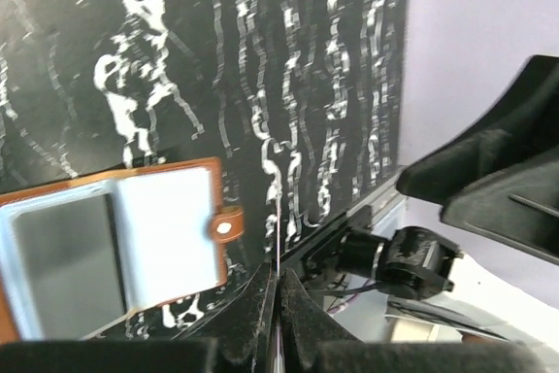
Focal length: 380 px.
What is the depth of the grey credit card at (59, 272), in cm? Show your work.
Actual size ≈ 5.1 cm
Endpoints: (27, 280), (118, 259)
Size in pixels = √((118 − 27)² + (280 − 259)²) = 93 px
Depth = focal length × actual size / size in pixels = 380 × 5.1 / 93 = 20.8 cm
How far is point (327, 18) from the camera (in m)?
0.408
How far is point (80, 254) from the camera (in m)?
0.220
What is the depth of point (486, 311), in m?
0.446
